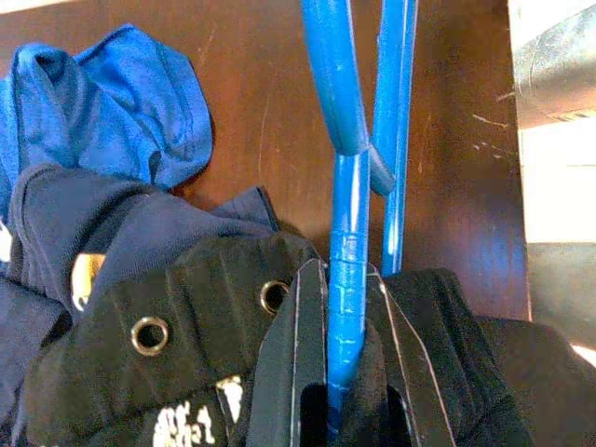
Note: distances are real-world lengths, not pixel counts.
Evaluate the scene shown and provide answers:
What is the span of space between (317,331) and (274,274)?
57 millimetres

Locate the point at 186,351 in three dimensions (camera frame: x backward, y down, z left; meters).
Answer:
(-0.119, 0.040, 0.036)

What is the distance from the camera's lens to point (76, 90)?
263mm

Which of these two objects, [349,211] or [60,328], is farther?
[60,328]

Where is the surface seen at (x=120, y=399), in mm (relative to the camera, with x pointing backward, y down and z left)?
(-115, 53, 55)

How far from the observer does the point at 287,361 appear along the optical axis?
0.067 meters

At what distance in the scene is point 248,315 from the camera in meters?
0.123

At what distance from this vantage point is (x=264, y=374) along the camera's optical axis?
6.7cm

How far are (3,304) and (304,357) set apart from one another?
0.209m

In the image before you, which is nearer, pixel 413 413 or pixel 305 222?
pixel 413 413

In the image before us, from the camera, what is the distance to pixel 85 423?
0.377 ft

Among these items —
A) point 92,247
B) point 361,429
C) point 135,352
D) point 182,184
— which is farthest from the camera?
point 182,184

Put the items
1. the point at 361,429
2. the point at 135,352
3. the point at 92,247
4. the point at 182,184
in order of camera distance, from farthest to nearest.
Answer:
the point at 182,184 → the point at 92,247 → the point at 135,352 → the point at 361,429

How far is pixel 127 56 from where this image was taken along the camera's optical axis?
27.3cm

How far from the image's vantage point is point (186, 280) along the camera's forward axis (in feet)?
0.420

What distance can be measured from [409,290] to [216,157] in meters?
0.185

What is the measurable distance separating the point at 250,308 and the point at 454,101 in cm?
18.9

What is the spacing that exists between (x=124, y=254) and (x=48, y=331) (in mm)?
78

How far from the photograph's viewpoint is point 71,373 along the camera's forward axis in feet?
0.380

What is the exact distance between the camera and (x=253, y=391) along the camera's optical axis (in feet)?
0.222

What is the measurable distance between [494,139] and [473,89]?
3.4 centimetres

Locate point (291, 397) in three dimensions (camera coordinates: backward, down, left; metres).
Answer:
(-0.061, 0.028, 0.002)

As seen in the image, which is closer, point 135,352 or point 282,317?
point 282,317
